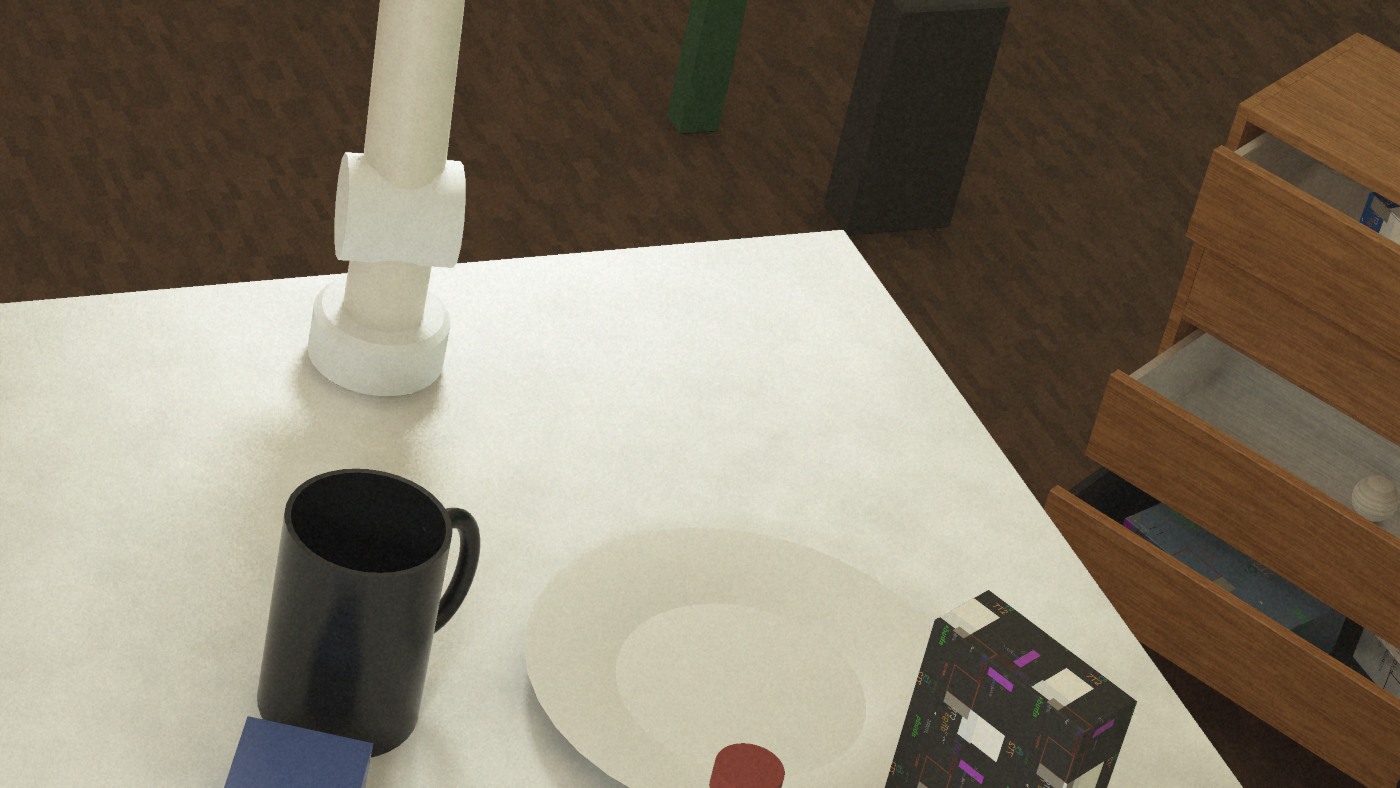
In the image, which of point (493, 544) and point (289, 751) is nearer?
point (289, 751)

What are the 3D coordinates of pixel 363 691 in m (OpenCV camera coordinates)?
(-0.156, 0.138, 1.628)

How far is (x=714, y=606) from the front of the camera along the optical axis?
1.788 meters

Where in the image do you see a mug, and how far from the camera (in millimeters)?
[355,621], 1601 millimeters

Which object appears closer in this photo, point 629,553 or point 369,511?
point 369,511

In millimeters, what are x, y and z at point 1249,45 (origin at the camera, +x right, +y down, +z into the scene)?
(643, -408, 4105)

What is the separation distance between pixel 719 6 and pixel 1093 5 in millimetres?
658

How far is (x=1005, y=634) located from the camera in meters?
1.549

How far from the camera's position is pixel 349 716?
64.43 inches

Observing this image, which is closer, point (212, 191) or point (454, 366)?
point (454, 366)

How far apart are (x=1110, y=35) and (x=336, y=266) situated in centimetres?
109.4

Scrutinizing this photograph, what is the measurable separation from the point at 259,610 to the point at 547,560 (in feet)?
0.517

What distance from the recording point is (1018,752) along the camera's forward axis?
1539 mm

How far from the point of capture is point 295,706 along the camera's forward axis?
1640 mm

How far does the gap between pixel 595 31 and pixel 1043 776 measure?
7.888 ft

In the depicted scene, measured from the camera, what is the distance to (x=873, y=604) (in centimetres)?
179.8

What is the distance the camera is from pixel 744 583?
1800 mm

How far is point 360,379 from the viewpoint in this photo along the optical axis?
186.9 centimetres
